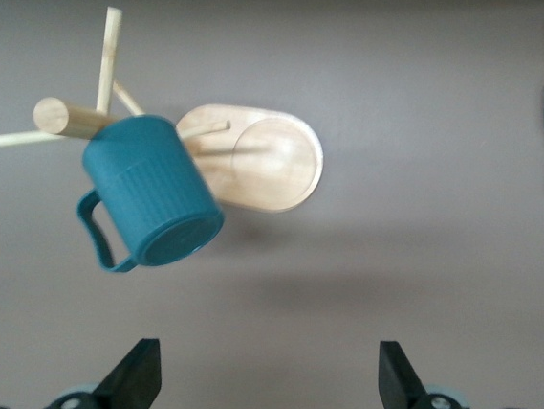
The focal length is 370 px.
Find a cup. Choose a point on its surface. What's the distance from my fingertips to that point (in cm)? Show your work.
Where the fingertips would meet: pixel (271, 347), depth ≈ 16.4 cm
Cup: pixel (163, 208), depth ≈ 26.7 cm
Ahead = object depth - fingertip depth = 26.7 - 16.4 = 10.3 cm
Right of the fingertips ≈ -8.5 cm
Down from the fingertips ≈ -6.1 cm
Distance = sqrt(ahead^2 + right^2 + down^2) = sqrt(10.3^2 + (-8.5)^2 + (-6.1)^2) = 14.7 cm
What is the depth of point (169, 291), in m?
0.55
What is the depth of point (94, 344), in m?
0.57
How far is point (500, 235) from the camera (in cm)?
51.4
